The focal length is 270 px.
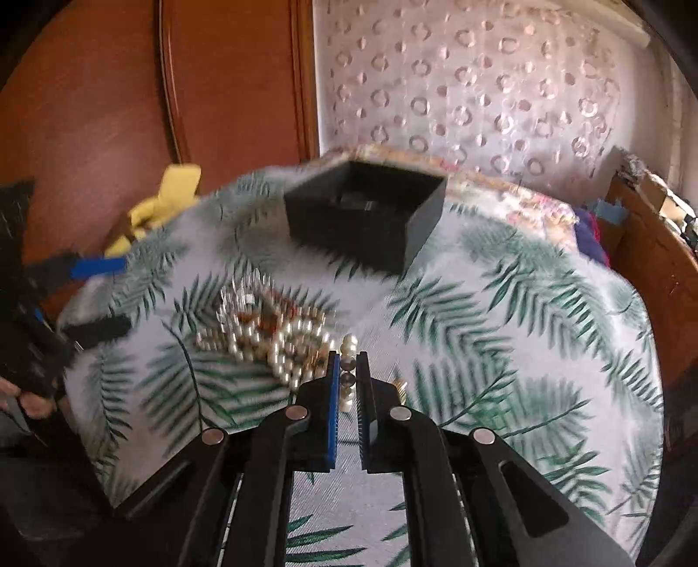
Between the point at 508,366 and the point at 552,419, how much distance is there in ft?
0.177

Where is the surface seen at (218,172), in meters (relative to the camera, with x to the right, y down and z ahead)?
(-0.513, -0.481, 0.896)

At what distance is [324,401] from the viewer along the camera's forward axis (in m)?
0.084

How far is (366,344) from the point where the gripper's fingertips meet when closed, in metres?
0.057

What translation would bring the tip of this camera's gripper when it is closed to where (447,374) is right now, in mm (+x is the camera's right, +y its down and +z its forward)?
(65, 16, 35)

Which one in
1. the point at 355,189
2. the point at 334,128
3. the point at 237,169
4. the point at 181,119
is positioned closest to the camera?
the point at 355,189

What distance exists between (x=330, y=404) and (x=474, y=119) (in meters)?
2.112

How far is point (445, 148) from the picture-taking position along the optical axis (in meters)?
1.742

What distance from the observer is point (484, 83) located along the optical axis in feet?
4.101

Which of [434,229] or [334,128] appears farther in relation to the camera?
[334,128]

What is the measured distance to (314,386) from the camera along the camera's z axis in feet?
0.305

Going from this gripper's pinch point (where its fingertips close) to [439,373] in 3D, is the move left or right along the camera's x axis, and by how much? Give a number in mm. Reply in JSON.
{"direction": "right", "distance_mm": 59}

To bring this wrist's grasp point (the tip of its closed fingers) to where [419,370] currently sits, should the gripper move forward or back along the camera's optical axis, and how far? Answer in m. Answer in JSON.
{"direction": "forward", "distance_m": 0.038}

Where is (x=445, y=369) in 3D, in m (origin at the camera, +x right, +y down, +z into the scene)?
(0.065, 0.050, 0.166)

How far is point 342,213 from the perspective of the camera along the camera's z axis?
0.711 ft

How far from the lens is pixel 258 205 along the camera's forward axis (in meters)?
0.350

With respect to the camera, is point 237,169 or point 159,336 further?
point 237,169

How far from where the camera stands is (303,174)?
1.397ft

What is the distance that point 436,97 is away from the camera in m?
1.493

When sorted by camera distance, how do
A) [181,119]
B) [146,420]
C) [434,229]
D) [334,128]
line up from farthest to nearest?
[334,128], [181,119], [434,229], [146,420]

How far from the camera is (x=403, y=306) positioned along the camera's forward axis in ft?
0.679

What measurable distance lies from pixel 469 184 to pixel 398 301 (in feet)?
3.784

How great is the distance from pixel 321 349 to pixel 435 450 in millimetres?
118

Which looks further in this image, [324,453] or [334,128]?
[334,128]

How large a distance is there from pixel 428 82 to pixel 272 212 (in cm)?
193.5

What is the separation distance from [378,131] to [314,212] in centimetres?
209.9

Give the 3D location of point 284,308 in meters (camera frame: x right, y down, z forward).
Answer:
(-0.048, 0.011, 0.201)
